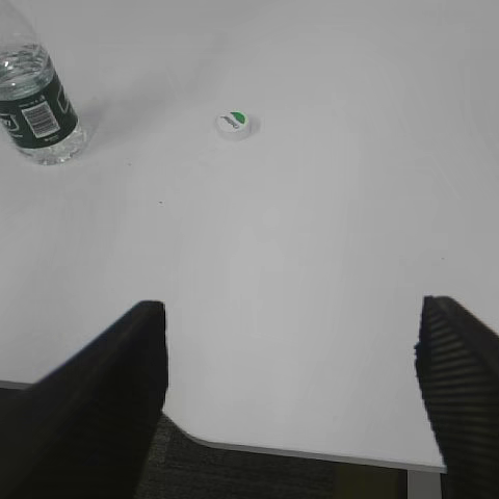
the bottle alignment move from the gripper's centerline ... Left: 21 cm, up: 2 cm
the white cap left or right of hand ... Left
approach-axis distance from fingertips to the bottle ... 32 cm
